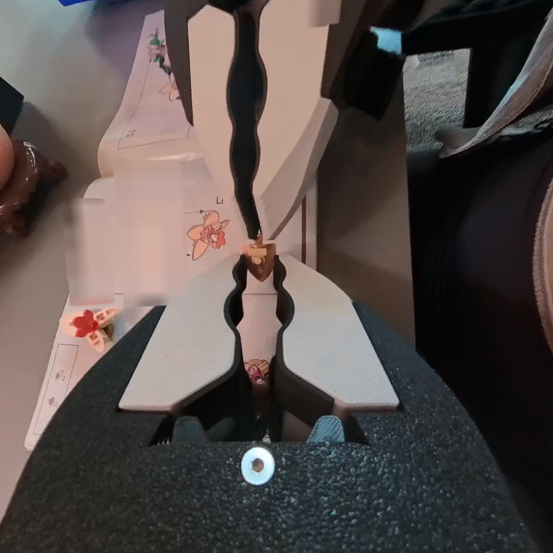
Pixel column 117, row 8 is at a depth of 292 mm.
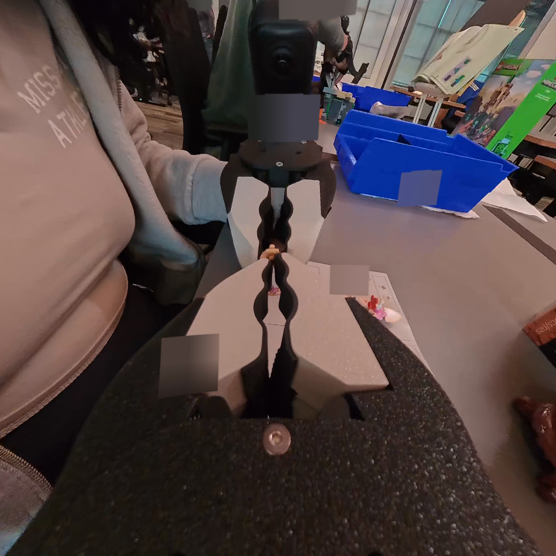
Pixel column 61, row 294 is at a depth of 154 mm.
